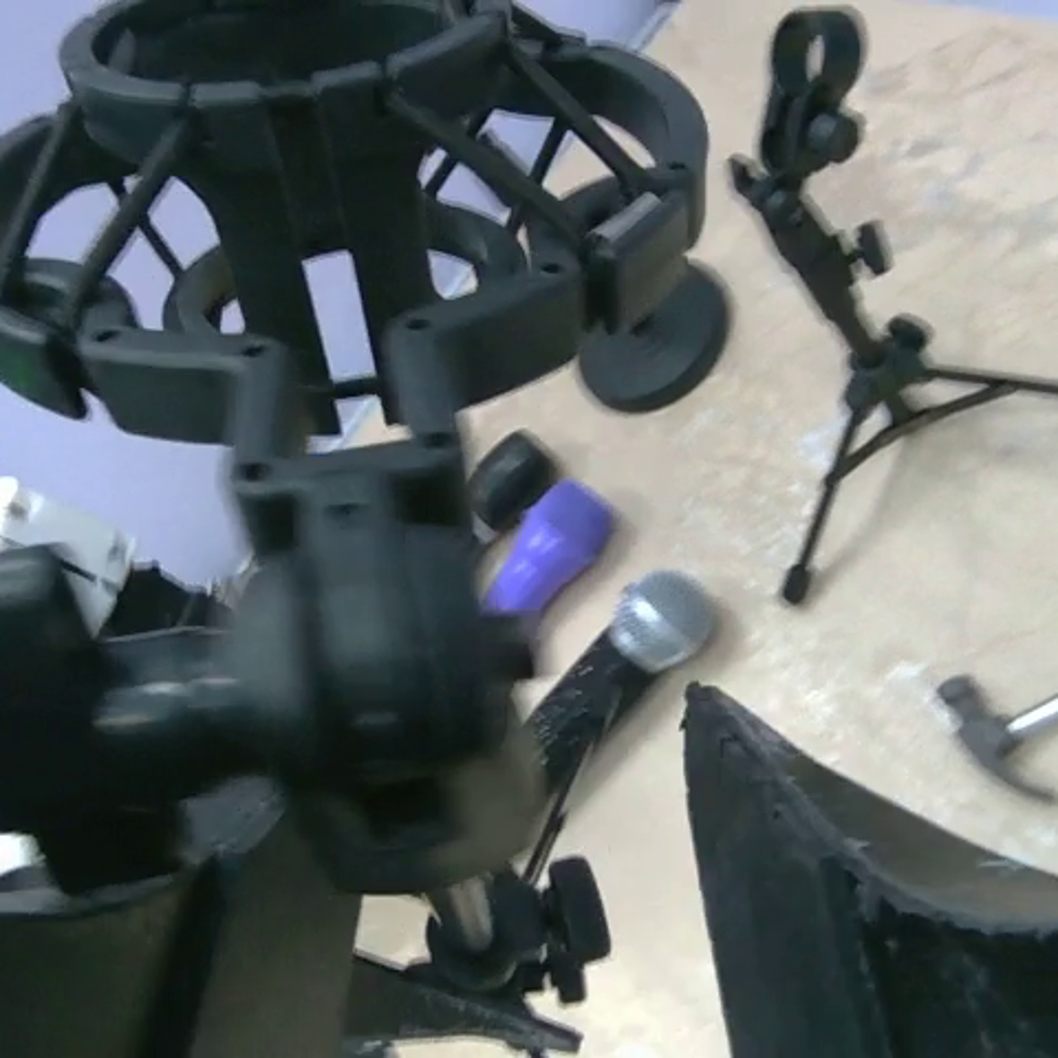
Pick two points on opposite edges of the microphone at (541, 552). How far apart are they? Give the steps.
Physical span ≈ 4.2 cm
Opposite edges: (519, 537), (577, 576)
Span in pixels = √((577 − 519)² + (576 − 537)²) = 70 px
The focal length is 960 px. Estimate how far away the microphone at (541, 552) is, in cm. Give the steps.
Distance = focal length × physical span / span in pixels = 960 × 4.2 / 70 = 57.6 cm
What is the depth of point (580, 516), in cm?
56.1
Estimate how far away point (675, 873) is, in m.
0.490
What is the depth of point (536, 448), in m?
0.610
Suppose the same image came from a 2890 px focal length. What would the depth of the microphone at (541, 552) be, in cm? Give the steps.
Distance = focal length × physical span / span in pixels = 2890 × 4.2 / 70 = 173.4 cm
